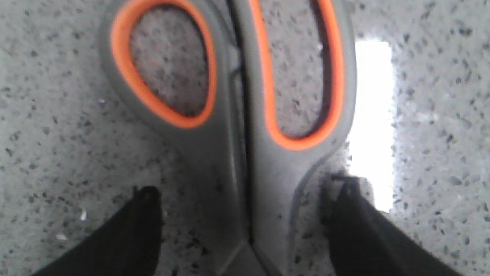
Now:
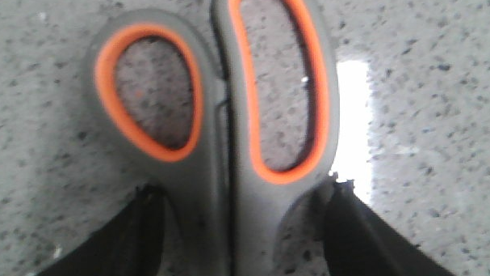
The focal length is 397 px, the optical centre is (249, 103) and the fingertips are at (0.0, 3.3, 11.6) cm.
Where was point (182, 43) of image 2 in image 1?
[195, 10]
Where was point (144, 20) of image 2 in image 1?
out of view
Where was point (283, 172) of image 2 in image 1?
[299, 139]
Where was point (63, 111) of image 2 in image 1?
[82, 80]
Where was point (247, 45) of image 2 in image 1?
[260, 11]
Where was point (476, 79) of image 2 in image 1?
out of view
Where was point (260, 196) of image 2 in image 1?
[276, 162]
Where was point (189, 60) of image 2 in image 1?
[202, 27]
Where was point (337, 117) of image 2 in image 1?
[353, 84]
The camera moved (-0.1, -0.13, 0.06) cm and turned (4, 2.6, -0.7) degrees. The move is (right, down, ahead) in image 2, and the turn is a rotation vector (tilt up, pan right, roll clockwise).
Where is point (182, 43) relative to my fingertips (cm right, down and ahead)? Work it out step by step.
In image 1: (195, 10)
Lens distortion: small
With the camera's turn undone = (195, 10) rotated by (-4, -2.6, 0.7) degrees = (178, 38)
Disparity in y = 38 − 43 = -5 px, too small to triangulate
Depth ≈ 12.2 cm
Right of the camera = (x − centre x) × depth ÷ focal length = (182 − 249) × 12.2 ÷ 397 = -2.1 cm
Down from the camera = (y − centre y) × depth ÷ focal length = (43 − 103) × 12.2 ÷ 397 = -1.8 cm
Offset = (right, down, depth) − fingertips = (-2.1, -1.8, 12.2) − (0.0, 3.3, 11.6) = (-2.1, -5.1, 0.6) cm
Between the fingers? no
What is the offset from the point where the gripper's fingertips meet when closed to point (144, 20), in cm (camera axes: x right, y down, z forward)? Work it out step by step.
In image 1: out of view, so can't triangulate
Depth ≈ 12.3 cm
Right of the camera = (x − centre x) × depth ÷ focal length = (144 − 249) × 12.3 ÷ 397 = -3.3 cm
Down from the camera = (y − centre y) × depth ÷ focal length = (20 − 103) × 12.3 ÷ 397 = -2.6 cm
Offset = (right, down, depth) − fingertips = (-3.3, -2.6, 12.3) − (0.0, 3.3, 11.6) = (-3.3, -5.9, 0.7) cm
Between the fingers? no
